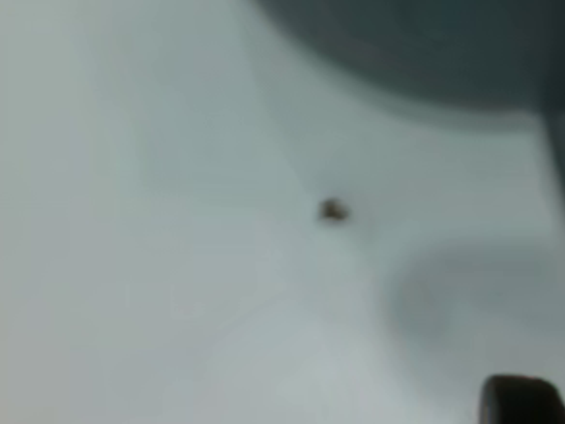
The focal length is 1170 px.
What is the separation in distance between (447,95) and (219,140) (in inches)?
1.63

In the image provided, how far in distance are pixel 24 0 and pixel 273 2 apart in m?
0.046

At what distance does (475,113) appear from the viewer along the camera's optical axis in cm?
20.8

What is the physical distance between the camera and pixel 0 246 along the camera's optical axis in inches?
8.32

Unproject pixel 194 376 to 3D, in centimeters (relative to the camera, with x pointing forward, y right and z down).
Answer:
(20.8, -1.5, 2.9)

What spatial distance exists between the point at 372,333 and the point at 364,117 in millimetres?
38

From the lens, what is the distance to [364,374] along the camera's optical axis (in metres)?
0.206

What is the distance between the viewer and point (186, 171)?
0.210 meters

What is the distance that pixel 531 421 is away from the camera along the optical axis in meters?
0.113

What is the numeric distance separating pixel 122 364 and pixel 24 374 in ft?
0.057

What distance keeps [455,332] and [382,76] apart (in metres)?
0.046

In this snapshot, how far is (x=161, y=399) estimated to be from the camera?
0.682 ft

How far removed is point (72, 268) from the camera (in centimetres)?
21.0

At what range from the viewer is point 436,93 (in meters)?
0.204

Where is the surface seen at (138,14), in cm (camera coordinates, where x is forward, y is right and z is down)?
(21.3, -2.6, -3.6)

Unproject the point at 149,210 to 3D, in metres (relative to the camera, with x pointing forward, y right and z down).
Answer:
(0.210, -0.024, 0.000)

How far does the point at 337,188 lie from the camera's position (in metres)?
0.208

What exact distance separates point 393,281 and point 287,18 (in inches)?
1.99
